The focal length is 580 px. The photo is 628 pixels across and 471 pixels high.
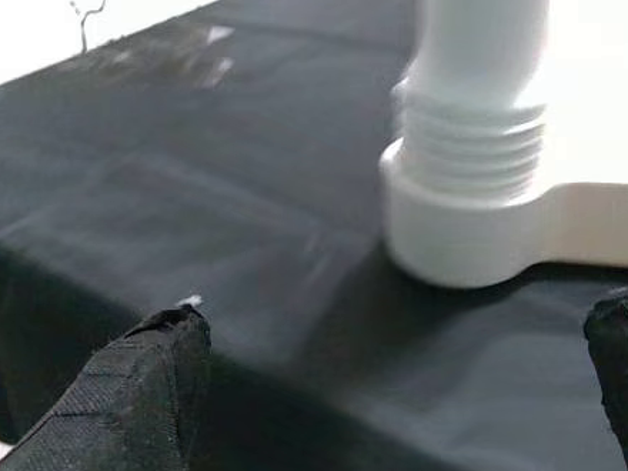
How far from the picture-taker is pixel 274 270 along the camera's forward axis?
0.742 feet

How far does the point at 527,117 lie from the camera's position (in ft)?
0.572

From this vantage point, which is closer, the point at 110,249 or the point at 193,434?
the point at 193,434

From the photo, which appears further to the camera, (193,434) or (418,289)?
(418,289)

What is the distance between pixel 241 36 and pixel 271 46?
37 mm

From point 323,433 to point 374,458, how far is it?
0.017 m

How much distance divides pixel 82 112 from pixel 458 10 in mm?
274

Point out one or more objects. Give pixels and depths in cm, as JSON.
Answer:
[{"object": "white leg", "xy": [478, 89], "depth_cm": 17.3}]

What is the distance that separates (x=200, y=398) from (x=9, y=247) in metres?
0.191

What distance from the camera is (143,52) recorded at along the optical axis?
18.08 inches

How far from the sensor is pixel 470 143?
0.179 meters

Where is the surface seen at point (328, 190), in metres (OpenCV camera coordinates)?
(0.007, -0.021, 0.276)

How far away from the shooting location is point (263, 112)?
14.06 inches

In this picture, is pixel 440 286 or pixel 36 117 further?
pixel 36 117

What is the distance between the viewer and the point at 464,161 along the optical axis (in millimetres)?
183

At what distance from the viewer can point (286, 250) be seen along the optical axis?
9.36 inches

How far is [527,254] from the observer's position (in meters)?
0.204

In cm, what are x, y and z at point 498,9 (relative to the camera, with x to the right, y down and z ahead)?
(5.2, -6.4, 16.3)
